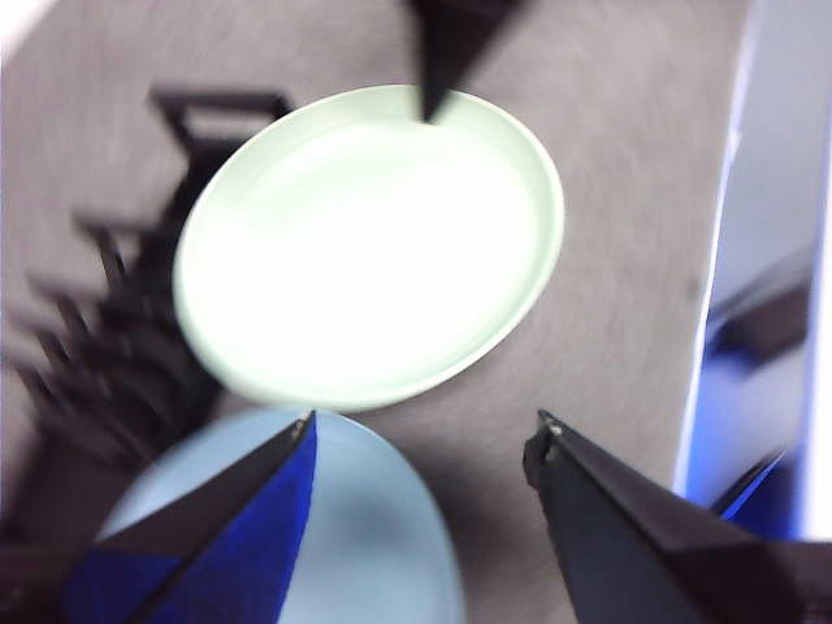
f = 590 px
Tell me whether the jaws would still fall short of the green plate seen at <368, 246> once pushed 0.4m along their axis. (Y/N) N.
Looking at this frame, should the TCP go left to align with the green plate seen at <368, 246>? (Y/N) Y.
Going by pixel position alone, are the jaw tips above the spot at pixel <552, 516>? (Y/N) Y.
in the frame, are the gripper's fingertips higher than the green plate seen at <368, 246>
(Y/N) N.
